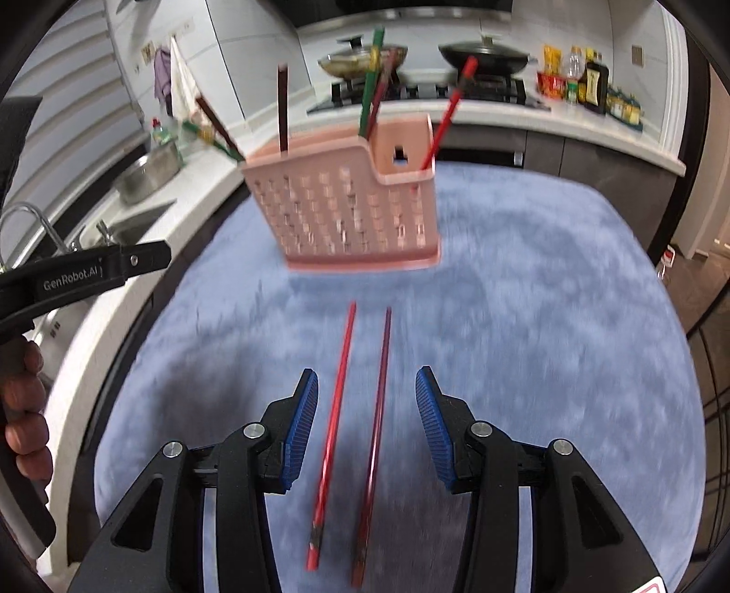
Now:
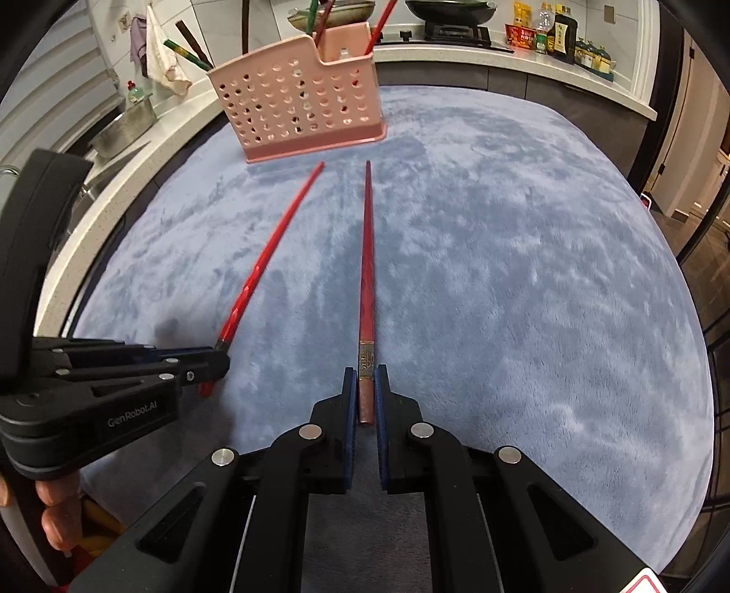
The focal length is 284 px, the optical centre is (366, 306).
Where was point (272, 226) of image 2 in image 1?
[329, 386]
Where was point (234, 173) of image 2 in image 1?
[275, 282]
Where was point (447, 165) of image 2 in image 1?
[509, 319]
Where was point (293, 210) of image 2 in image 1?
[349, 368]
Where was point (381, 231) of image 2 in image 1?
hidden
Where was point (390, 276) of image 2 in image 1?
hidden
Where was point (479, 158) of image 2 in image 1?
[539, 306]
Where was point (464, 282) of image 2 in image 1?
hidden
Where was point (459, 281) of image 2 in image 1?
hidden
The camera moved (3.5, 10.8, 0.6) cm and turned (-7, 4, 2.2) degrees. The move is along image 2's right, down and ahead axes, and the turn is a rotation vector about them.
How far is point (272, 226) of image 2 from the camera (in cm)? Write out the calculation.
Match in image 1: (329, 386)
Lens distortion: too large to triangulate
Depth ≈ 22.6 cm
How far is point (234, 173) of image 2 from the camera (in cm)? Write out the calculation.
Match in image 1: (275, 282)
Lens distortion: too large to triangulate
Depth ≈ 30.0 cm
